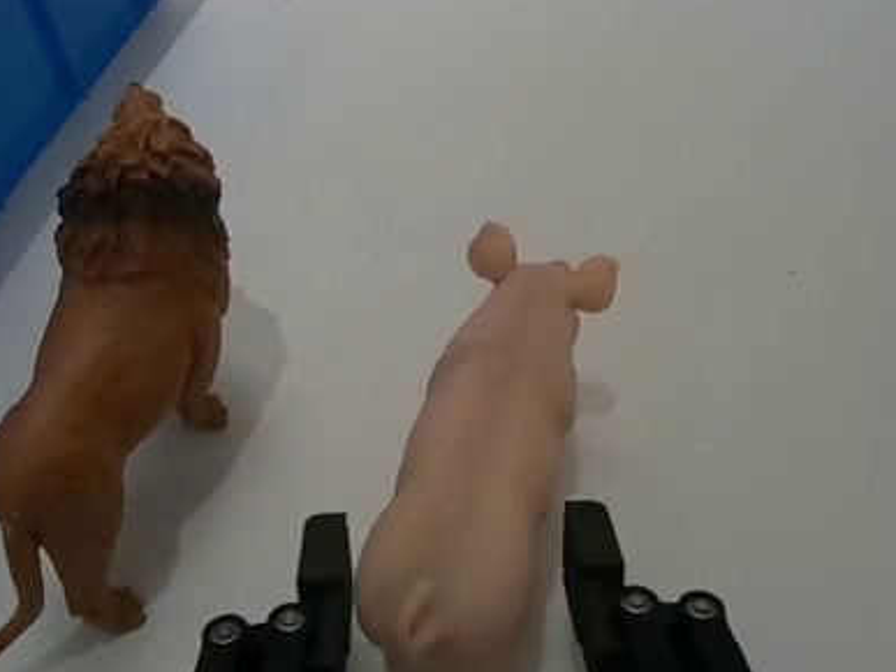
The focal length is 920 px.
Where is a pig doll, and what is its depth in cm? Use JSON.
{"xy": [448, 564], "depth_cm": 15.1}
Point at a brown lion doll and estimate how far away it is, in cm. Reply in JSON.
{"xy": [128, 348], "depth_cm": 16.6}
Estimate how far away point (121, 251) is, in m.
0.17
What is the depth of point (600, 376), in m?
0.22
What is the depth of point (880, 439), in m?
0.21
